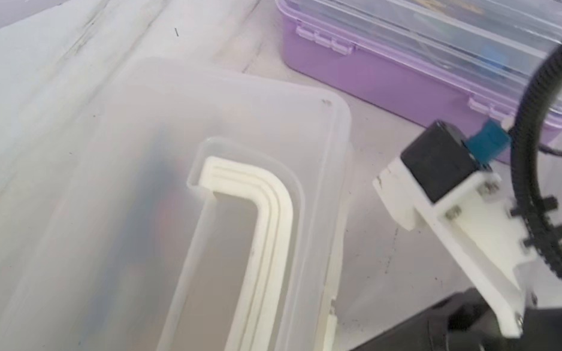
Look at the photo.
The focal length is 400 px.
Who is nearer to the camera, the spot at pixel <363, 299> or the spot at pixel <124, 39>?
spot at pixel <363, 299>
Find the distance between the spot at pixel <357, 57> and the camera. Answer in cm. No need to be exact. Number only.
36
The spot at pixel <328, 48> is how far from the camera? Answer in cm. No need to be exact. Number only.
37
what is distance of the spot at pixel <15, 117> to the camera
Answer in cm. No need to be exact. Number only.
39
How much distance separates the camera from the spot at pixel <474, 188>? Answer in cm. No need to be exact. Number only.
18
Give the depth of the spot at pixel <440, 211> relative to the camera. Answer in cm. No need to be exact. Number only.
18
